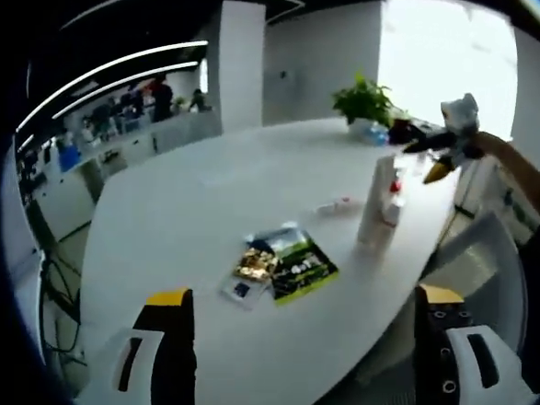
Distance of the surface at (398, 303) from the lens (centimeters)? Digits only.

22.5

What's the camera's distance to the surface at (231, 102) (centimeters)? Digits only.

250.2

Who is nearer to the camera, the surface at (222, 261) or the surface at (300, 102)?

surface at (222, 261)

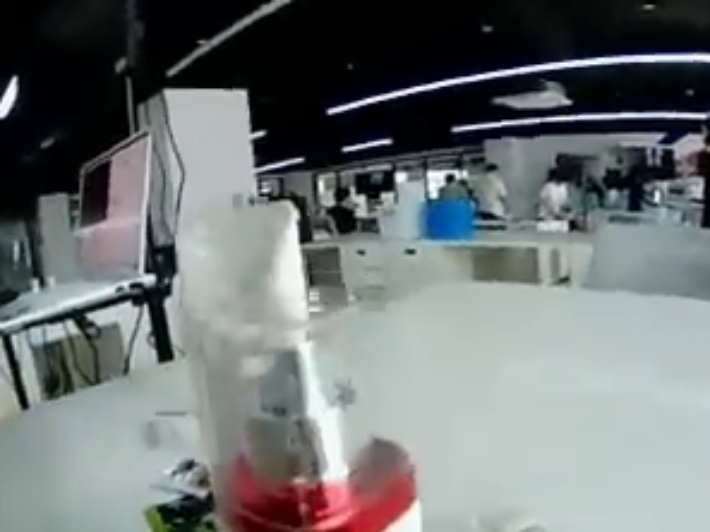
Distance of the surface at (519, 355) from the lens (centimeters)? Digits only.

59.8

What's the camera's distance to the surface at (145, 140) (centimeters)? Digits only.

74.7

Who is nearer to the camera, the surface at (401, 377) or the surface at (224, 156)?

surface at (401, 377)

